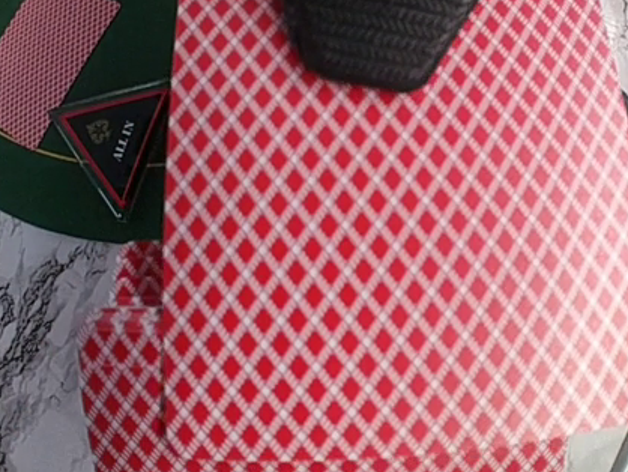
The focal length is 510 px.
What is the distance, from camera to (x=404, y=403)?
0.182 feet

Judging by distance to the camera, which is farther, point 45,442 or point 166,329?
point 45,442

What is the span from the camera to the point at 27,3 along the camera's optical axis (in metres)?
0.232

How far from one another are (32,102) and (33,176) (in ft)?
0.128

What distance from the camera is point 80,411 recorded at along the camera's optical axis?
231 mm

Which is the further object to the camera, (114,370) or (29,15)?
(29,15)

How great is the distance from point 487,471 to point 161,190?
0.198 m

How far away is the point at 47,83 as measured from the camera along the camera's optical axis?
9.06 inches

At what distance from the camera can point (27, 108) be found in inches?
9.09

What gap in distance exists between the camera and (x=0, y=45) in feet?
0.764

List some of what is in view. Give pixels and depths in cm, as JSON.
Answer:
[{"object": "black-triangle marker", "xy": [117, 139], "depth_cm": 22.2}]

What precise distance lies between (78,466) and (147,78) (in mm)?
202

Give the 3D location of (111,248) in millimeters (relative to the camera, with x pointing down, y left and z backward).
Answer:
(7, 96, -229)

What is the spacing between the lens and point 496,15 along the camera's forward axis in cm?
5.9

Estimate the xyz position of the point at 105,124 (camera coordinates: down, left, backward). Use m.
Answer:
(-0.052, 0.099, -0.223)

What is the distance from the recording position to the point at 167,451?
0.058 meters

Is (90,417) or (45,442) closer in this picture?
(90,417)

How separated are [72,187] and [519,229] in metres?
0.224
